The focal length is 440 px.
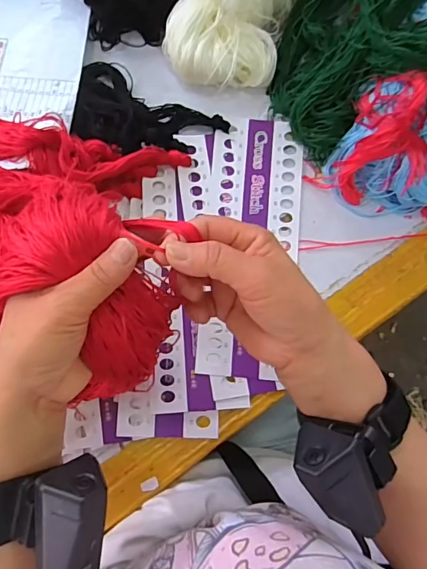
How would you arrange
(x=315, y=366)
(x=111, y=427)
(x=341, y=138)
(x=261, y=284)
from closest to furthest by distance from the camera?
(x=261, y=284)
(x=315, y=366)
(x=111, y=427)
(x=341, y=138)

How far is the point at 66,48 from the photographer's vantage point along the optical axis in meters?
0.405

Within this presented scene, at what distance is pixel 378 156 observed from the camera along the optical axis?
38.7 centimetres

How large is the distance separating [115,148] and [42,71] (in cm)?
10.4

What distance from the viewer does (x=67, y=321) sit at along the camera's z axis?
219 millimetres

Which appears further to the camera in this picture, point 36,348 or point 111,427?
point 111,427

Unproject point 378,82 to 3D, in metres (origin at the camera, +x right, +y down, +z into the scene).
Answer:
(0.142, -0.176, 0.389)

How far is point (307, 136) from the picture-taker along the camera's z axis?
0.418 metres

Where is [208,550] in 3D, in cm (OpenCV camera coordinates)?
(-0.3, 14.2, 24.2)

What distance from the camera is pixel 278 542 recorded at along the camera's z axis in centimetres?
23.3

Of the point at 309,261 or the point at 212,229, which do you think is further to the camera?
the point at 309,261

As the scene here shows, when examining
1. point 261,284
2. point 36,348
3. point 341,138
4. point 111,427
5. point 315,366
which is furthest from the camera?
point 341,138

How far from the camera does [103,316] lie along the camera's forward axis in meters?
0.245

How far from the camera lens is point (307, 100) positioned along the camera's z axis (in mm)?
401

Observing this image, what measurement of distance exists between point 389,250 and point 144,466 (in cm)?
29.1

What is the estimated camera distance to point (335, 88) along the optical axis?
0.400 m

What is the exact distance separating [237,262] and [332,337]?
0.072 meters

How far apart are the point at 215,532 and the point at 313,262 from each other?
0.246 meters

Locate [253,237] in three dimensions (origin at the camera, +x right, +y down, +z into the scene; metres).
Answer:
(0.023, -0.029, 0.268)

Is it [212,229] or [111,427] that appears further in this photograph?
[111,427]

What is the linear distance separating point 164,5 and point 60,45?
106 millimetres

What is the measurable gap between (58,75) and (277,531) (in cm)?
40.7

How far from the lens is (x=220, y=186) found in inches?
16.28
